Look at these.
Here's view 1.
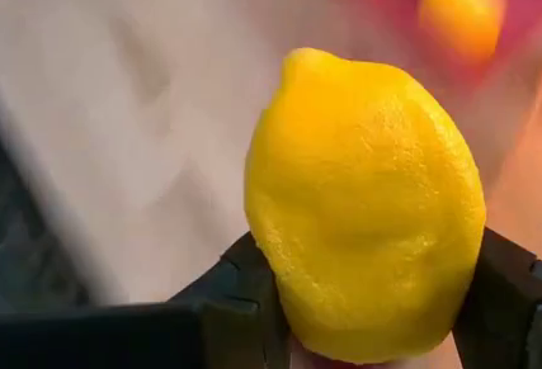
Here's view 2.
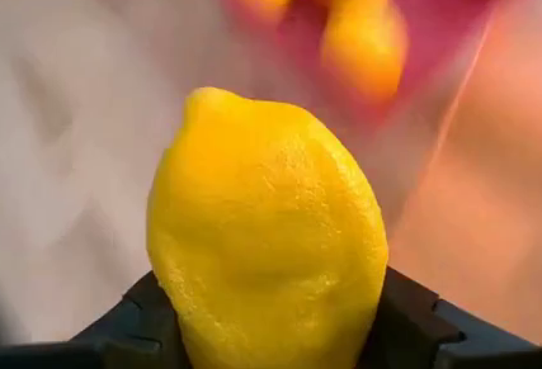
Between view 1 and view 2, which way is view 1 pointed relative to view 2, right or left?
left

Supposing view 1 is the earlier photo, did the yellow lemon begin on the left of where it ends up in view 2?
no

